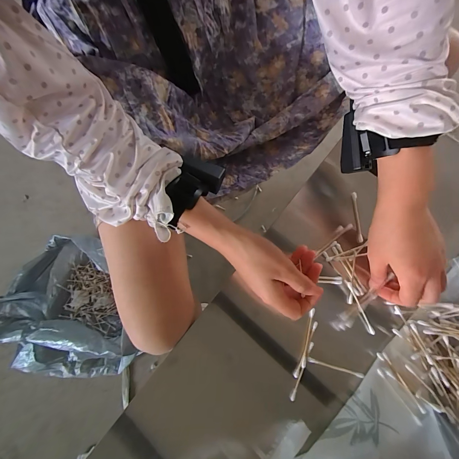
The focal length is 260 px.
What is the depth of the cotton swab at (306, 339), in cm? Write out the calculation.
Opposite edges: (314, 309), (296, 378)
Physical span: about 9.1 cm
Span in the image = sqrt((314 - 296)^2 + (378 - 309)^2) = 71 px
Depth = focal length * physical span / span in the image = 260 * 9.1 / 71 = 33.3 cm
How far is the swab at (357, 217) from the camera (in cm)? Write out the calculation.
Opposite edges: (353, 192), (360, 243)
Physical span: about 7.3 cm
Span in the image = sqrt((360 - 353)^2 + (243 - 192)^2) = 51 px
Depth = focal length * physical span / span in the image = 260 * 7.3 / 51 = 37.2 cm
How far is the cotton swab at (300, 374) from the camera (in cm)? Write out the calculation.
Opposite edges: (311, 341), (290, 401)
Physical span: about 7.7 cm
Span in the image = sqrt((311 - 290)^2 + (401 - 341)^2) = 64 px
Depth = focal length * physical span / span in the image = 260 * 7.7 / 64 = 31.3 cm
